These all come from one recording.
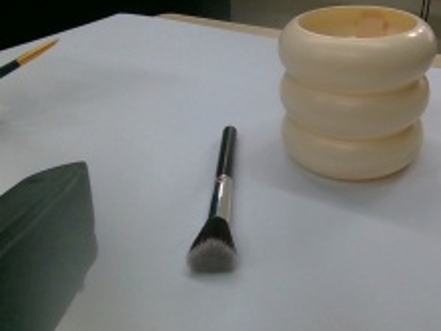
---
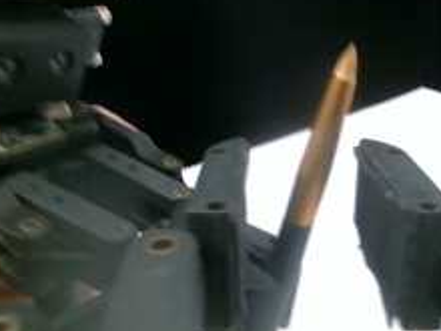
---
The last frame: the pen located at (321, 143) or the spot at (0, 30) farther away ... The spot at (0, 30)
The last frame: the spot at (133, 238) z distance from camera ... 119mm
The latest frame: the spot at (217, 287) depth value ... 78mm
